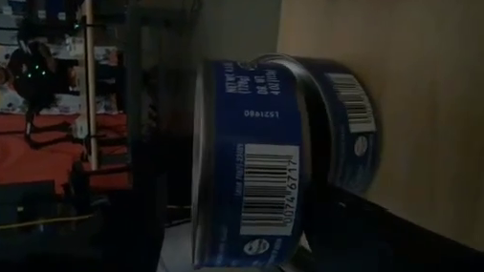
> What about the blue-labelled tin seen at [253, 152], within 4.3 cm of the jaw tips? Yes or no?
Yes.
